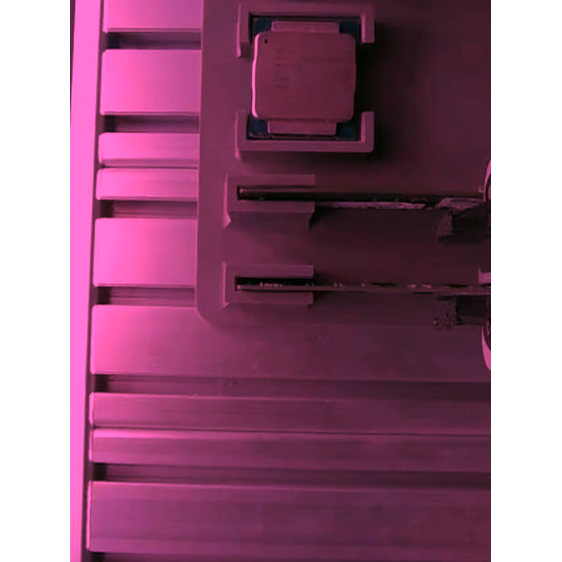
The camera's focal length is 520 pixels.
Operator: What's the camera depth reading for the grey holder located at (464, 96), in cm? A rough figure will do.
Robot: Looks like 23cm.
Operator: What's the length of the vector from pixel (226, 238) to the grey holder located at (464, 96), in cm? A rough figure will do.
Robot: Around 12cm.
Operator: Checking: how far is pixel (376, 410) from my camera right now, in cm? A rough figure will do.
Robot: 23cm.
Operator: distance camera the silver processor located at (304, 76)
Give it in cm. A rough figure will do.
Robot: 22cm or so.
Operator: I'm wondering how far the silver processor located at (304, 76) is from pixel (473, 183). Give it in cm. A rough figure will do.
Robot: ~9cm
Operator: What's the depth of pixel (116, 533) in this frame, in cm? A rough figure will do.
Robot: About 22cm.
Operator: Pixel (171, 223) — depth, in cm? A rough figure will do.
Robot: That's 23cm.
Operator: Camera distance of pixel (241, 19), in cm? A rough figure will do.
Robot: The camera is 22cm from pixel (241, 19).
